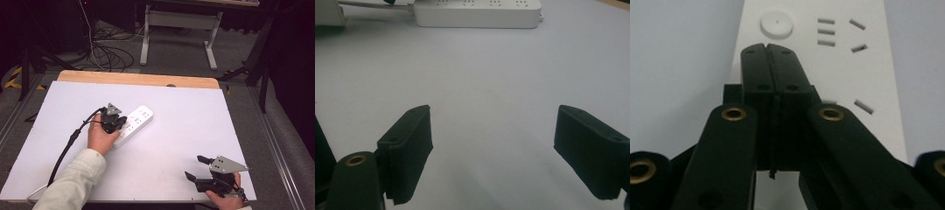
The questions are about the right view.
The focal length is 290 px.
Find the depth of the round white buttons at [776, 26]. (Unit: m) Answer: The range from the camera to the round white buttons at [776, 26] is 0.131 m.
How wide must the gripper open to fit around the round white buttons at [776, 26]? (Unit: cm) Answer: Width-wise, the round white buttons at [776, 26] comes in at 1.5 cm.
